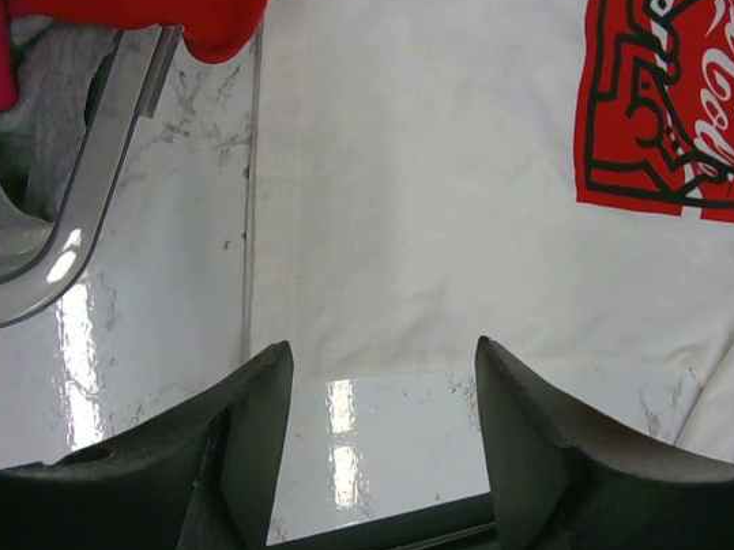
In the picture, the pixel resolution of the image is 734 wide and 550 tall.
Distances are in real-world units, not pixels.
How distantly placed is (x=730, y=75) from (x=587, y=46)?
15.1 centimetres

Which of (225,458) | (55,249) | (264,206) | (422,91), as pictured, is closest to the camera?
(225,458)

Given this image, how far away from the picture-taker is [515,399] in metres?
0.101

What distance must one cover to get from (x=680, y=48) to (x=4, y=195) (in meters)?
0.450

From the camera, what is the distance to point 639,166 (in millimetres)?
395

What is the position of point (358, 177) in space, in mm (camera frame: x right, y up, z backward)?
(-5, 58, -319)

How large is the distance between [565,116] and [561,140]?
0.017m

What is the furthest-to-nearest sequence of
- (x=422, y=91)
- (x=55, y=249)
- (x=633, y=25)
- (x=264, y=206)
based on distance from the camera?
1. (x=633, y=25)
2. (x=422, y=91)
3. (x=264, y=206)
4. (x=55, y=249)

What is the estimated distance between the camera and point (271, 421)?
12.2 centimetres

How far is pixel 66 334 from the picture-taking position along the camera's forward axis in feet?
0.883

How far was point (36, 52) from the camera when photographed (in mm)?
221

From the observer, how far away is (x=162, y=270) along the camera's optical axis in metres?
0.283

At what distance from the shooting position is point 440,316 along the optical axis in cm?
34.4

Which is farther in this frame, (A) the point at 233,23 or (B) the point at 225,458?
(A) the point at 233,23

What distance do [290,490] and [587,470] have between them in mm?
282

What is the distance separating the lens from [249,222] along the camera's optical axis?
0.297 meters

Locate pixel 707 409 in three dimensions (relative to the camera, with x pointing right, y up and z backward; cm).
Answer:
(29.2, -11.5, -44.1)

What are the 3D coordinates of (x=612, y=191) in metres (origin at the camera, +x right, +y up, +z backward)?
(0.181, 0.062, -0.387)

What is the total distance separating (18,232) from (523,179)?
0.288m

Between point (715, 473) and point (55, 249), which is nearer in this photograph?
point (715, 473)

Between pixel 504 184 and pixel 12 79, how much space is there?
271 millimetres

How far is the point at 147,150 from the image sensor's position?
0.278m

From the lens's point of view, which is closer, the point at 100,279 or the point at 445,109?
the point at 100,279
